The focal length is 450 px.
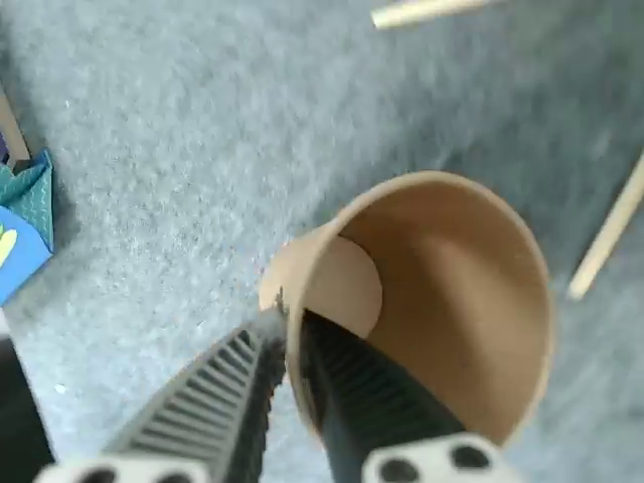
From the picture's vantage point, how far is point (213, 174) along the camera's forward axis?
0.252 meters

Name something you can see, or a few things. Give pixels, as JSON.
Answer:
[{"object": "paper cup", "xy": [452, 291]}]

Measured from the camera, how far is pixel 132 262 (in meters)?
0.300

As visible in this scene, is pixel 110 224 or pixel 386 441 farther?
pixel 110 224

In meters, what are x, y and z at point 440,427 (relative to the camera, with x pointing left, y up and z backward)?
(-0.022, -0.034, -0.084)

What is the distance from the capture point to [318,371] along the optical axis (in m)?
0.105

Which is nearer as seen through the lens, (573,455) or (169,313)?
(573,455)

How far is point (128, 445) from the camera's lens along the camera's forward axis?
0.261 ft

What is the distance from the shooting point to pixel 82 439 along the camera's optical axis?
351 mm

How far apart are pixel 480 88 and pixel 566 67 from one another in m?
0.029

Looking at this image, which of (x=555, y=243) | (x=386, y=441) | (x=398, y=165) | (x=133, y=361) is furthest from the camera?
(x=133, y=361)

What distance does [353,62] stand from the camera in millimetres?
199

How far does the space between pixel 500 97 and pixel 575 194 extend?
4.4 cm

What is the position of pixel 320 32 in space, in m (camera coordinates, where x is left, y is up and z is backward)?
(0.000, 0.095, -0.206)

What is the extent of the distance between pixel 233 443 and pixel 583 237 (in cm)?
13.9

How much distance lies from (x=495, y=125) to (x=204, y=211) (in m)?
0.160

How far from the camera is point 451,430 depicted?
0.274ft

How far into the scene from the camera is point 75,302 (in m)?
0.340
